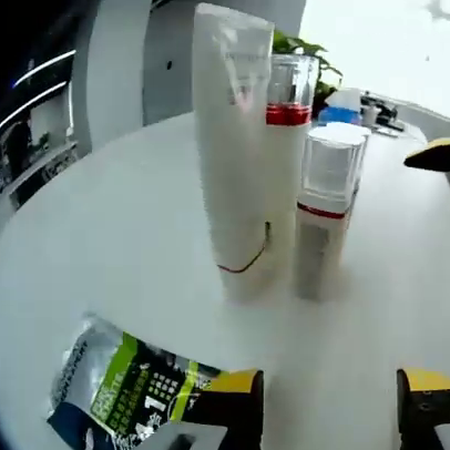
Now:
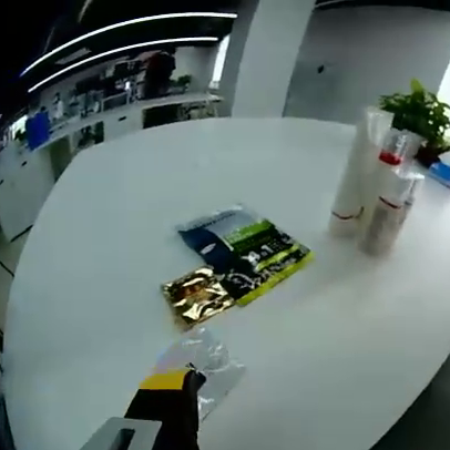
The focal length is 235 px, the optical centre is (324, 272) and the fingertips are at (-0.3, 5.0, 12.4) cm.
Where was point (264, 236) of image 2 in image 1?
[138, 376]
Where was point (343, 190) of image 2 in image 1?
[217, 217]
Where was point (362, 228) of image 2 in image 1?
[284, 262]
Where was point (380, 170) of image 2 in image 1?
[278, 141]
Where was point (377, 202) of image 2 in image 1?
[296, 212]
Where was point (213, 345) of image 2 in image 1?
out of view
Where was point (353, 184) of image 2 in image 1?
[230, 197]
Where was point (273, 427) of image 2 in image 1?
out of view
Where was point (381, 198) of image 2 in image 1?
[303, 207]
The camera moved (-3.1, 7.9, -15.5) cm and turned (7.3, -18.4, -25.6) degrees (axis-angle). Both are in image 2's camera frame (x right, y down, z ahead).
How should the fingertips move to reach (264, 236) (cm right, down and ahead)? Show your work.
In image 1: (138, 376)
Lens distortion: large, but it mostly cancels out here
Corrected for the turn = (138, 376) rotated by (-7.3, 18.4, 25.6) degrees = (206, 325)
Shift in y = 325 − 236 = 89 px
Pixels from centre = 325 − 272 = 53 px
Depth = (focal length × move down − pixels from centre × move ahead) ÷ shift = (235 × 7.9 − 53 × (-15.5)) ÷ 89 = (1856.5 − (-821.5)) ÷ 89 = 2678 ÷ 89 = 30.1 cm
Right of the camera ≈ -7.9 cm
Down from the camera ≈ -4.7 cm
Offset = (right, down, depth) − fingertips = (-7.9, -4.7, 30.1) − (-0.3, 5.0, 12.4) = (-7.6, -9.7, 17.7) cm
Between the fingers? no
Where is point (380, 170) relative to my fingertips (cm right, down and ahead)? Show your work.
In image 1: (278, 141)
Lens distortion: too large to triangulate
Depth by eye ≈ 28.8 cm
Right of the camera ≈ 7.6 cm
Down from the camera ≈ -13.7 cm
Offset = (right, down, depth) − fingertips = (7.6, -13.7, 28.8) − (-0.3, 5.0, 12.4) = (7.9, -18.7, 16.4) cm
Between the fingers? no
